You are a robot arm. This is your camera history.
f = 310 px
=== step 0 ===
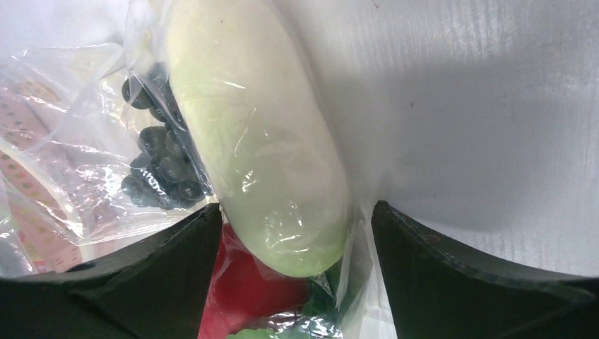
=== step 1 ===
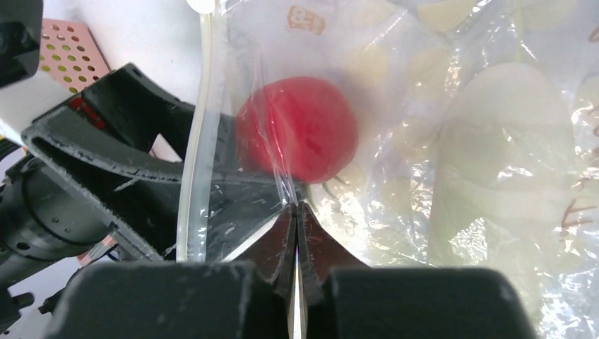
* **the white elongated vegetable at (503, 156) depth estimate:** 161 mm.
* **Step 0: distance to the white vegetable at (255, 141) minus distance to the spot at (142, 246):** 36 mm.
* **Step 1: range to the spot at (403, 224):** 204 mm.
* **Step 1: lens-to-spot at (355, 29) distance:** 197 mm.
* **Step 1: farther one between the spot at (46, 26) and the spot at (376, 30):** The spot at (46, 26).
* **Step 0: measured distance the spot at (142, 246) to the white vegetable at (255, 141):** 57 mm.
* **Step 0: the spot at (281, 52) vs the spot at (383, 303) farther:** The spot at (383, 303).
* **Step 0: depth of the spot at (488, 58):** 104 mm.
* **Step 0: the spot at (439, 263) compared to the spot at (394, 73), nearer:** The spot at (439, 263).
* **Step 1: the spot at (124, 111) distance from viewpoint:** 203 mm.
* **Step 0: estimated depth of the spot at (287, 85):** 125 mm.
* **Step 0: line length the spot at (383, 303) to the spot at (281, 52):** 139 mm.
